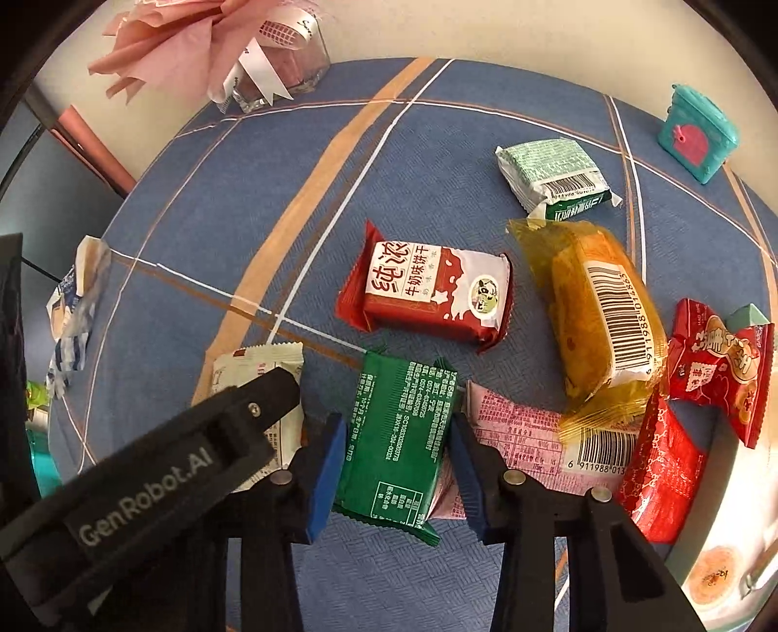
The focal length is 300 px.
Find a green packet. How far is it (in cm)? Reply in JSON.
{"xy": [399, 438], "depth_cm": 10.6}
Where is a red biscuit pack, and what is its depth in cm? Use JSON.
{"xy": [427, 292], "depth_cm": 12.9}
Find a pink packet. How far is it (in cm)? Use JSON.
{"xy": [515, 427], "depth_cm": 9.9}
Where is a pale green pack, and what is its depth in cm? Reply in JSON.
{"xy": [548, 165], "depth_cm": 14.0}
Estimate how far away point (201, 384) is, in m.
0.162
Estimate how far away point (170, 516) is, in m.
0.039
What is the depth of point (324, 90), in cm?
24.8
